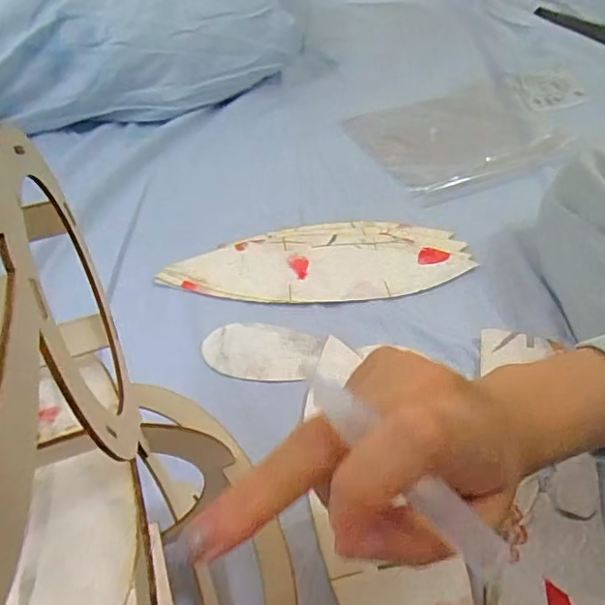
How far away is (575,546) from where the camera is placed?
322mm

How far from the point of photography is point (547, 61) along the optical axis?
809 mm

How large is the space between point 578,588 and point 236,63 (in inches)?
24.29

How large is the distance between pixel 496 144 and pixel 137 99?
0.420 meters

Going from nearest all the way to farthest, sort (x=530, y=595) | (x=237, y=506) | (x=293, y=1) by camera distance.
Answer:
(x=237, y=506) < (x=530, y=595) < (x=293, y=1)

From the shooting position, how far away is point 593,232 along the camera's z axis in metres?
0.405

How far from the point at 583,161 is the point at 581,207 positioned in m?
0.045

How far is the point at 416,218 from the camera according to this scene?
58.1 centimetres

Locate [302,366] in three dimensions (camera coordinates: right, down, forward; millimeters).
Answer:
(1, 49, 414)

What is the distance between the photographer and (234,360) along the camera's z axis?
417 millimetres

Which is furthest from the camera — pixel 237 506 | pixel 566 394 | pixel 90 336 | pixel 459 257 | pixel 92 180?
pixel 92 180

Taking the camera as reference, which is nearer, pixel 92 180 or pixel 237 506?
pixel 237 506

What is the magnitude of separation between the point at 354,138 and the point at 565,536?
486 mm

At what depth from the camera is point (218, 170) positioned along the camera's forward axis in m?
0.635

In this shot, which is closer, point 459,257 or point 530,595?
point 530,595

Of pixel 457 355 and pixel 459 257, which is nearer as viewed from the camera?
pixel 457 355

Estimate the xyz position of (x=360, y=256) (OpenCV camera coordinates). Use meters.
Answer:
(0.055, -0.043, 0.503)

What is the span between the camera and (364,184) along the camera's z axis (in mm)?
629

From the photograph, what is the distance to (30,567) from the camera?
0.562ft

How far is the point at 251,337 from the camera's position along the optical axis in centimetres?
43.3

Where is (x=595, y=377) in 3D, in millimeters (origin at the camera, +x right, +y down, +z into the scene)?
(148, 37, 261)

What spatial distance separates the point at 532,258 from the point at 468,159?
0.575 feet

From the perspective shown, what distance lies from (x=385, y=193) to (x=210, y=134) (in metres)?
0.217
